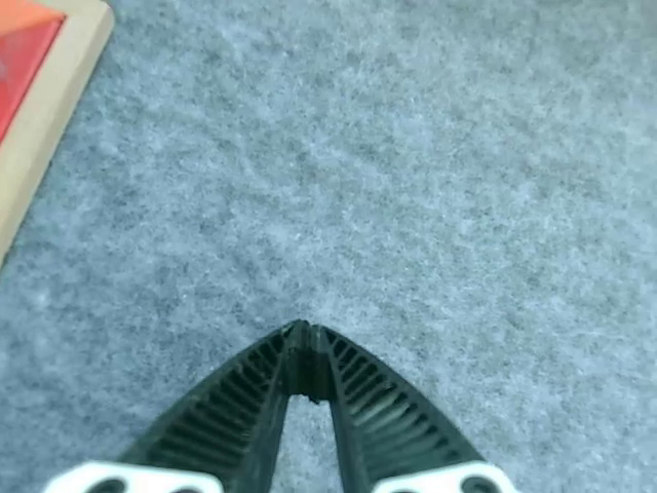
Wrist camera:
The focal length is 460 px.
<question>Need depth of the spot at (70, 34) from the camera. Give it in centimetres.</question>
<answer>About 14.1 cm</answer>
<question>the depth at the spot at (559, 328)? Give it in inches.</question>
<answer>About 6.3 in</answer>
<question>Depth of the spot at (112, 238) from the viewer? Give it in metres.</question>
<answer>About 0.137 m</answer>
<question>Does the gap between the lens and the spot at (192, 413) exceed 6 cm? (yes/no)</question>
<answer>Yes</answer>
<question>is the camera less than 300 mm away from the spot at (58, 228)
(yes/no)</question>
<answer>Yes</answer>
